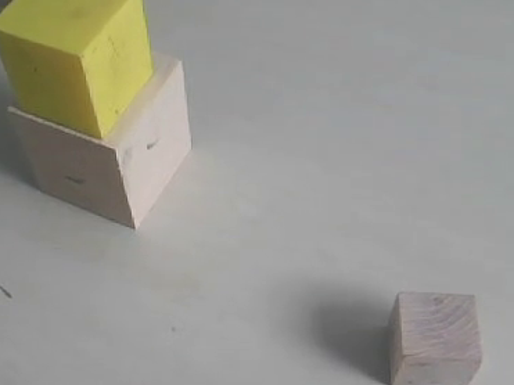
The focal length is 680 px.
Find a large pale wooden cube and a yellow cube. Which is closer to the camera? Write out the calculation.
Large pale wooden cube: at (115, 176), depth ≈ 41.8 cm
Yellow cube: at (72, 39), depth ≈ 35.3 cm
Depths: 35.3 < 41.8
Closer: yellow cube
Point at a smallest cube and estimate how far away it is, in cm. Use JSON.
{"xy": [437, 337], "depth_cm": 35.2}
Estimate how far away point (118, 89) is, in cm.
39.1
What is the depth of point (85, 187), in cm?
45.0
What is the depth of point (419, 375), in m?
0.366
